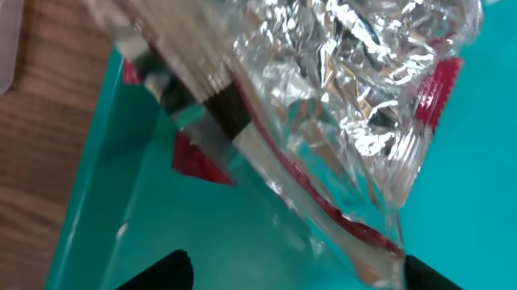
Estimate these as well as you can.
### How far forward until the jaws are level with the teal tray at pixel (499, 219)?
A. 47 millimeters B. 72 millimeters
A

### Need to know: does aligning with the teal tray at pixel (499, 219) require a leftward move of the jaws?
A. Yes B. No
B

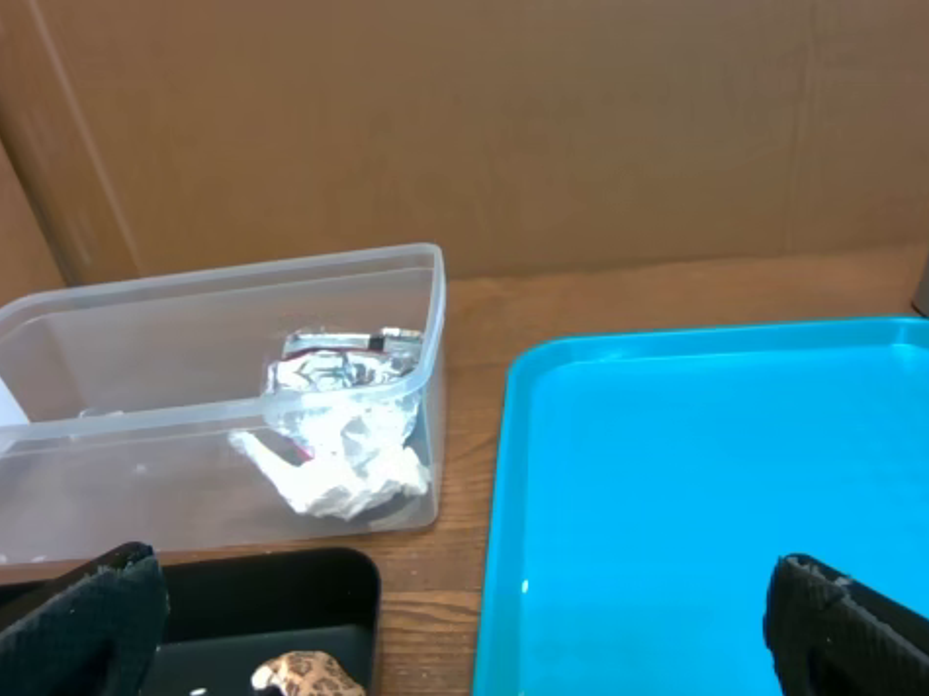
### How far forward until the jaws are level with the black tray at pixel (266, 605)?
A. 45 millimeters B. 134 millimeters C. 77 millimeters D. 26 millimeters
B

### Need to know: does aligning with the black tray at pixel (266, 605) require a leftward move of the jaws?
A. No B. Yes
B

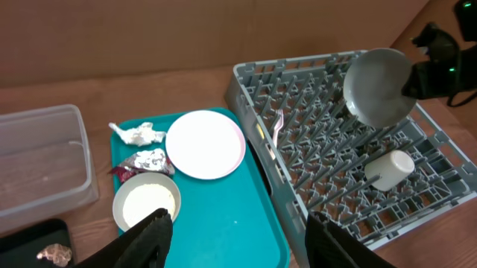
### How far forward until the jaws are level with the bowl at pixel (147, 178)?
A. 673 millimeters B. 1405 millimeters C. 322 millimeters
C

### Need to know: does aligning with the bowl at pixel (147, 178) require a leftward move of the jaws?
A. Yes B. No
A

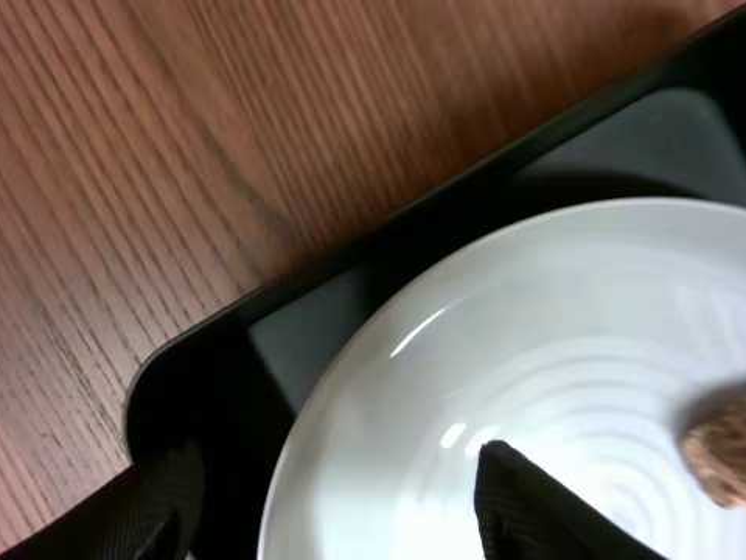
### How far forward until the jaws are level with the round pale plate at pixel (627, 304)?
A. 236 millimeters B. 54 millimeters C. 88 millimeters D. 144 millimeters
B

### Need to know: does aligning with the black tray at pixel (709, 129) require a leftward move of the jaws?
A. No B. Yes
A

